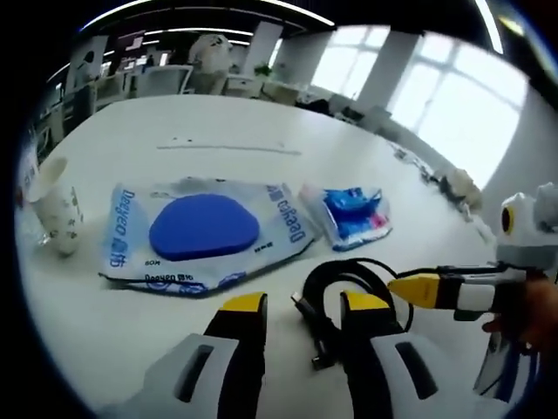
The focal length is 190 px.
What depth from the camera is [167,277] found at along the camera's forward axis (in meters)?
0.112

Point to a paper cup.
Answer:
(57, 209)

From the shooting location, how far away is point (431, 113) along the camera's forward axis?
1.582m

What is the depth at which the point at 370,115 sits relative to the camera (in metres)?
1.777

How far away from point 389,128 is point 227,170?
8.316ft

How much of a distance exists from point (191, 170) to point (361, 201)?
0.256m

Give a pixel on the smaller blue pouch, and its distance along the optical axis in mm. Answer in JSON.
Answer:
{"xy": [349, 214], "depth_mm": 241}

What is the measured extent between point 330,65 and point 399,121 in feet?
7.073

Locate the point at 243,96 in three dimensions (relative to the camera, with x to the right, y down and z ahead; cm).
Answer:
(-83.5, -180.1, 230.9)

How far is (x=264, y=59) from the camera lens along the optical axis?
12.592ft

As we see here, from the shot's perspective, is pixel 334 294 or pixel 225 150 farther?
pixel 225 150

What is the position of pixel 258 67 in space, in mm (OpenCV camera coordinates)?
(-730, -2678, 2522)

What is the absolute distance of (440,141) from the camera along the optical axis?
1.575 meters

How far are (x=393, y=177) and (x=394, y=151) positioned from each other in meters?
0.553

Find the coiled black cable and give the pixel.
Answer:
(315, 285)

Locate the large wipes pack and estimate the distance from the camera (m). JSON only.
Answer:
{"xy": [205, 236], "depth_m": 0.150}

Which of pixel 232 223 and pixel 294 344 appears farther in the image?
pixel 232 223

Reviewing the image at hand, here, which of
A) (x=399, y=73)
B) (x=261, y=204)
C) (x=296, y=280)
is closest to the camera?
(x=296, y=280)

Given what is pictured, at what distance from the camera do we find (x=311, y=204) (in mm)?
229

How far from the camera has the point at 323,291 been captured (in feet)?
0.526

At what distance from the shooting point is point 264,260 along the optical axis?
158 mm
